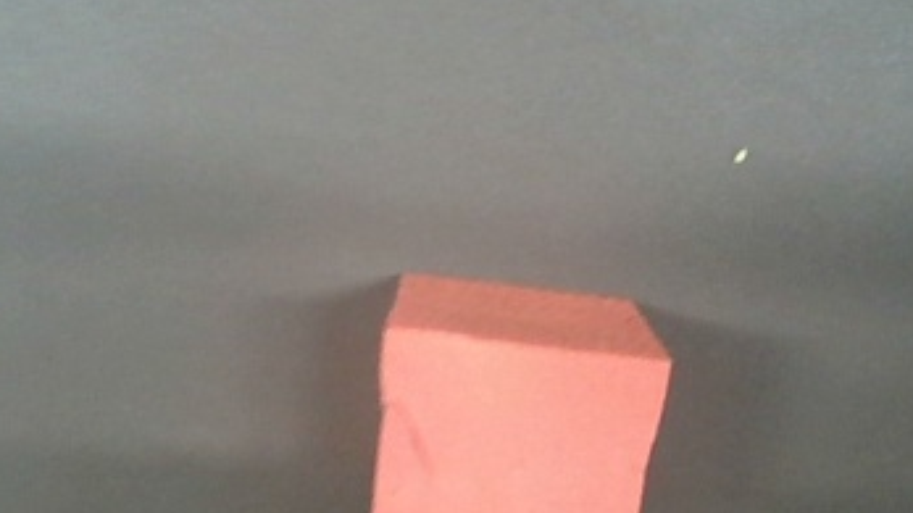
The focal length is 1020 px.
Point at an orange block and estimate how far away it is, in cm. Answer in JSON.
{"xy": [524, 395], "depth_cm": 20.5}
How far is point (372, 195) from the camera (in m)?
0.25
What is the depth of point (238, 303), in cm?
26.3
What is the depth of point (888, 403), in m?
0.26
